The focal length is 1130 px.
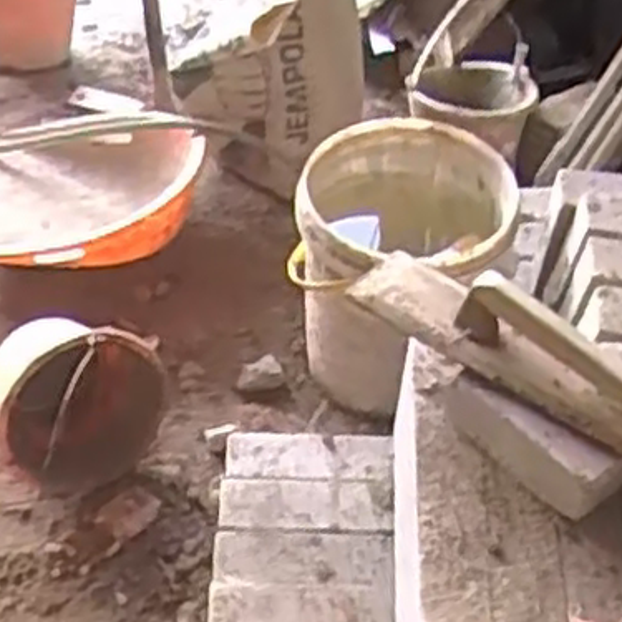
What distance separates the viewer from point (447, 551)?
1.137 meters

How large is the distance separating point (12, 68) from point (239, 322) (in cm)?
87.2

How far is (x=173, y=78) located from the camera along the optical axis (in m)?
2.007

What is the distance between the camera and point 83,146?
2.092m

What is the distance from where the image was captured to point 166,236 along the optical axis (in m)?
1.856

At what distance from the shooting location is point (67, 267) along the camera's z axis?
74.26 inches

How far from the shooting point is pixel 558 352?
3.917ft

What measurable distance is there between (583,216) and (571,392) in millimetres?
394

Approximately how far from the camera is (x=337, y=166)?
1696 millimetres

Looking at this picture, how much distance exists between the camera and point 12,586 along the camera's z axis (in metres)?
1.520

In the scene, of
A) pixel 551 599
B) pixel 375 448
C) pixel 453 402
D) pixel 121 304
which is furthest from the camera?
pixel 121 304

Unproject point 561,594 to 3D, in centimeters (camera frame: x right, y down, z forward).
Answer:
(25.0, 28.3, 111.0)

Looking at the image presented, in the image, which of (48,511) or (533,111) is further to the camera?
(533,111)

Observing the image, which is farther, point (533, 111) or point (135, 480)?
point (533, 111)

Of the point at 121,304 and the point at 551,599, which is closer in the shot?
the point at 551,599

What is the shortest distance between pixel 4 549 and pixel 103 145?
825 mm

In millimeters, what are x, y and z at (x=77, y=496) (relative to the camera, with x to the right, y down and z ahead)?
(-337, 268, 1627)

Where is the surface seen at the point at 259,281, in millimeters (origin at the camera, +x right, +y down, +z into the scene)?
(-88, -51, 1966)

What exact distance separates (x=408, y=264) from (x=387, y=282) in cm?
8.3

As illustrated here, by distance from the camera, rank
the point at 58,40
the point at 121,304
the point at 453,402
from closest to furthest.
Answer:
the point at 453,402 < the point at 121,304 < the point at 58,40

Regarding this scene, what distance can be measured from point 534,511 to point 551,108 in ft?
3.680

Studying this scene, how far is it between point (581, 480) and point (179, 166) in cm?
103.8

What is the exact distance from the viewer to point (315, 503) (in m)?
1.415
